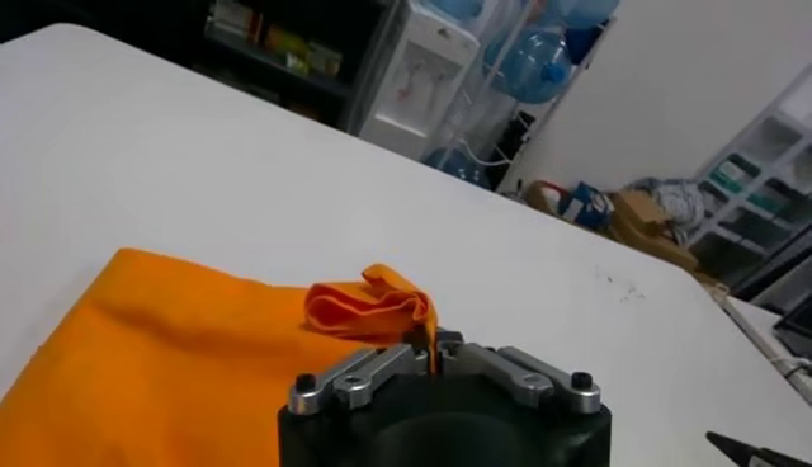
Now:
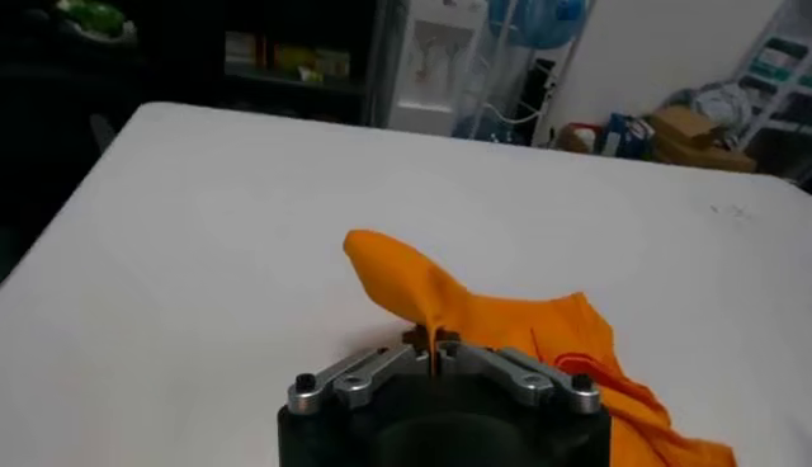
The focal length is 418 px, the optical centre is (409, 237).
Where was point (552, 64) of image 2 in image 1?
[532, 119]
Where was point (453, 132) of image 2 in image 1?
[424, 158]
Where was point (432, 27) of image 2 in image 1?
[422, 51]
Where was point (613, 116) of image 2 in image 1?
[580, 184]
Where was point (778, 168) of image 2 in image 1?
[717, 272]
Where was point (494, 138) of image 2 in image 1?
[461, 173]
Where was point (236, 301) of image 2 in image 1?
[42, 224]
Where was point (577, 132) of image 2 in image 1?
[544, 190]
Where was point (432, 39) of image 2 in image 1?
[420, 63]
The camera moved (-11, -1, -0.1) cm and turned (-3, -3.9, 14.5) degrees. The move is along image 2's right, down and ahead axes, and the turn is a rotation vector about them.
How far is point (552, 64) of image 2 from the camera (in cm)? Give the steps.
Same point in image 1: (532, 119)
Lens distortion: small
Without the rotation = (532, 119) rotated by (3, 3.9, -14.5) degrees = (528, 61)
Disparity in x = 528 − 552 = -24 px
Pixels from centre = 528 − 409 = 119 px
Depth = (focal length × move right − pixels from centre × move ahead) ÷ disparity = (418 × (-11) − 119 × (-0.1)) ÷ (-24) = (-4598 − (-11.9)) ÷ (-24) = -4586.1 ÷ (-24) = 191.1 cm
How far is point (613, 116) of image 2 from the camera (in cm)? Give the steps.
Same point in image 1: (580, 184)
Lens distortion: small
Without the rotation = (580, 184) rotated by (3, 3.9, -14.5) degrees = (593, 113)
Disparity in x = 593 − 613 = -20 px
Pixels from centre = 593 − 409 = 184 px
Depth = (focal length × move right − pixels from centre × move ahead) ÷ disparity = (418 × (-11) − 184 × (-0.1)) ÷ (-20) = (-4598 − (-18.4)) ÷ (-20) = -4579.6 ÷ (-20) = 229.0 cm
